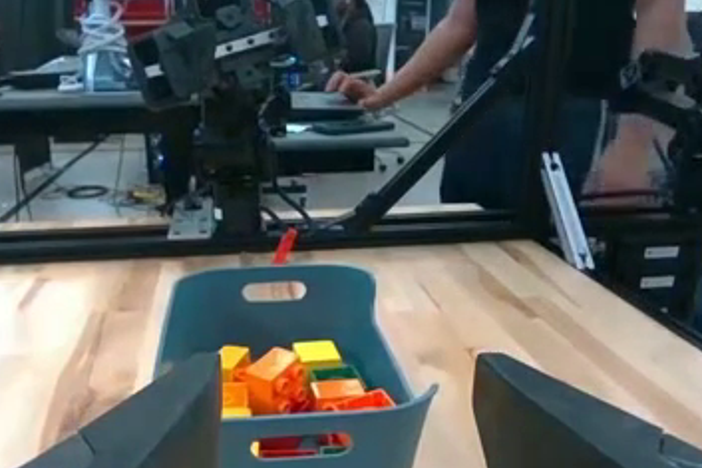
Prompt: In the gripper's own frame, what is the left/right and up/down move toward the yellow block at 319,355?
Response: 0.3 inches right and 6.2 inches down

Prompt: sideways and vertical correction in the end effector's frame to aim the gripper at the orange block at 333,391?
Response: 0.6 inches right and 6.2 inches down

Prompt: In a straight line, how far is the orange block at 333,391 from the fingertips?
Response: 11.9 inches

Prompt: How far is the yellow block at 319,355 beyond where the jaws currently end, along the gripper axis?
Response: 12.1 inches

